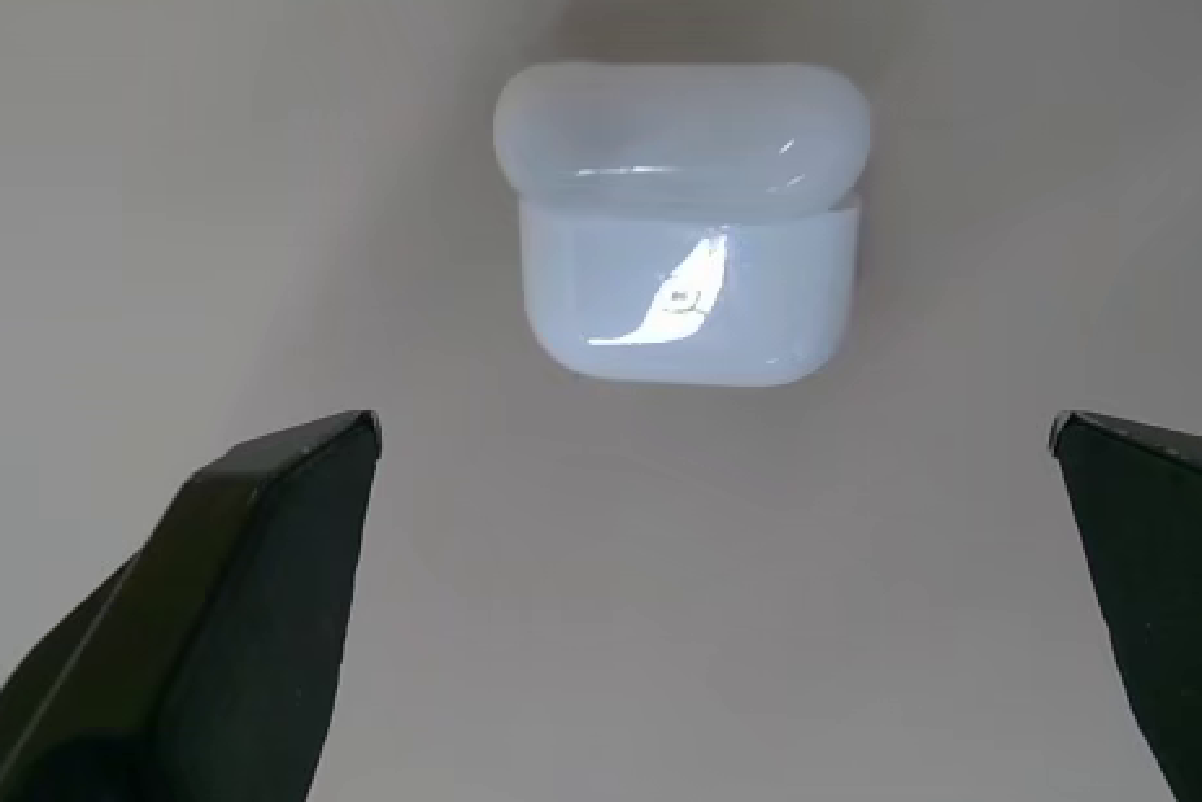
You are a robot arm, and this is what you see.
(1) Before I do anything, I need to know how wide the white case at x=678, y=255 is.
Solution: 1.8 in
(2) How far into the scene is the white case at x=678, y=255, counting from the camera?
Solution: It's 5.3 in away.
